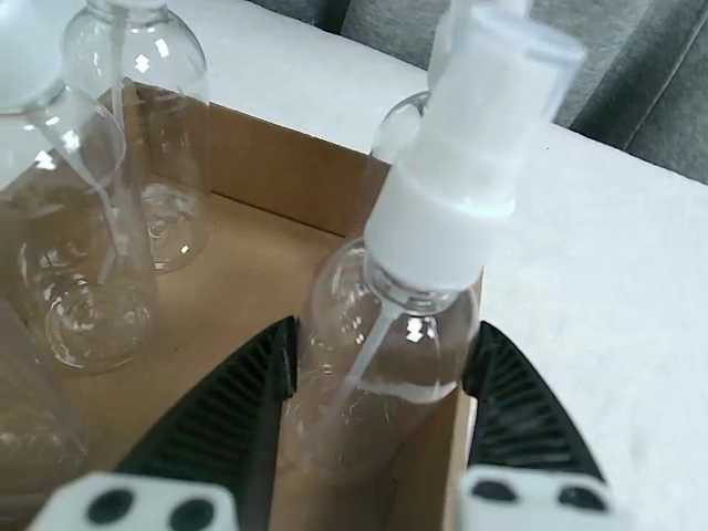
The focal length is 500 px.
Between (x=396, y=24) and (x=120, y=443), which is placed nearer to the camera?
(x=120, y=443)

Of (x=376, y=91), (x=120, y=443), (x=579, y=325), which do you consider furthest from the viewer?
(x=376, y=91)

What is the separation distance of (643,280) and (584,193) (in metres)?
0.066

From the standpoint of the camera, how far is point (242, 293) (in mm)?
226

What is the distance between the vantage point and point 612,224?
30.2 centimetres

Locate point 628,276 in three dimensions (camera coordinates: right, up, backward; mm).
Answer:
(149, -6, -280)

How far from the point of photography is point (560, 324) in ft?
0.815

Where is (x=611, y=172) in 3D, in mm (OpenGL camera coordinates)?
(165, 63, -334)

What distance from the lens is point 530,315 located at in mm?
246

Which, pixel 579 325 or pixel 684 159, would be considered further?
pixel 684 159

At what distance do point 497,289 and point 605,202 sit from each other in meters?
0.115

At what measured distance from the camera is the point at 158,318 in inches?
8.15

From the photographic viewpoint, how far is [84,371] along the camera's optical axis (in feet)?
0.618

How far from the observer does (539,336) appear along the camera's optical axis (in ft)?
0.789

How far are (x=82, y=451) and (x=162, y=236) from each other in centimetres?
8.8

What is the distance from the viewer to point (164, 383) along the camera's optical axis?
19.5cm

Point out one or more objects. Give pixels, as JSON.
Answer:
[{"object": "spray-topped bottle", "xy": [409, 321]}]

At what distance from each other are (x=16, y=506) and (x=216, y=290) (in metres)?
0.104
